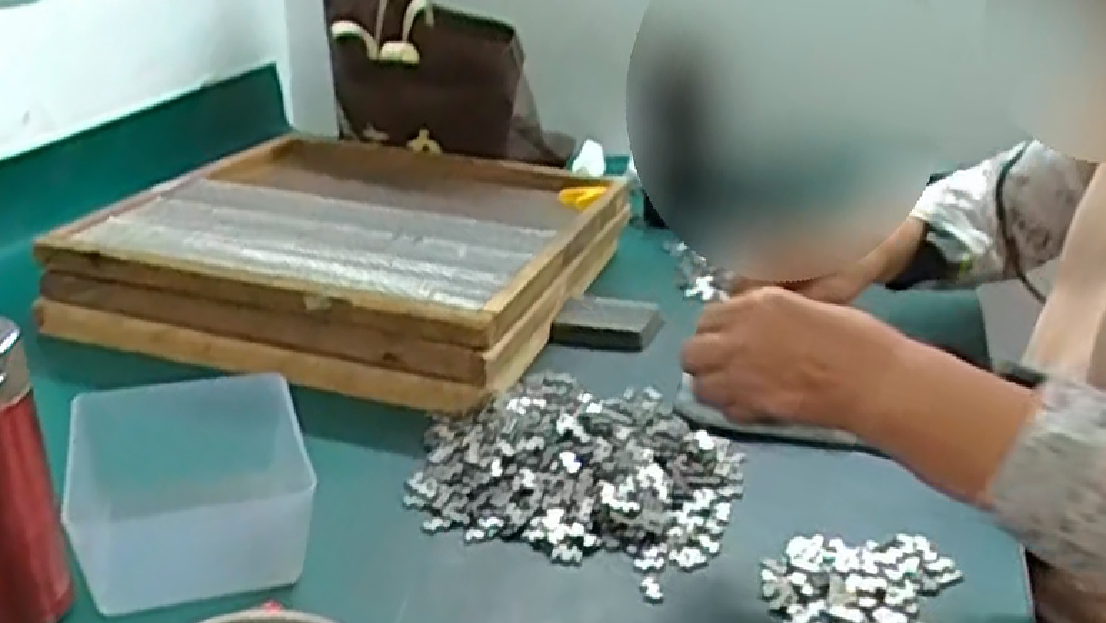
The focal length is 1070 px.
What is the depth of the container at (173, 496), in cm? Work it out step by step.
Endpoints: (62, 496), (314, 494)
Physical size ≈ 15.0 cm
Apparent size = √((314 − 62)² + (496 − 494)²) = 252 px
Depth = focal length × physical size / apparent size = 1070 × 15.0 / 252 = 63.7 cm
